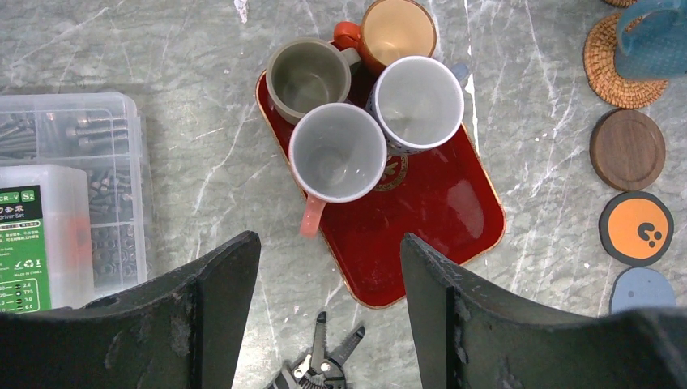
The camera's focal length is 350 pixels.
Question: From the camera's point of view, is point (305,306) more than 14 centimeters away? Return JSON.
Answer: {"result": true}

Question: Are the camera and point (668,101) separated by more than 20 centimeters? Return JSON.
Answer: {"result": true}

Question: Along the camera's depth axis, how much farther is point (496,28) than point (166,67)? Use cm. Return JSON.
Answer: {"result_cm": 5.1}

Question: Which would the camera see as farther away: point (225,60) or point (570,22)? Return JSON.
Answer: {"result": "point (570,22)"}

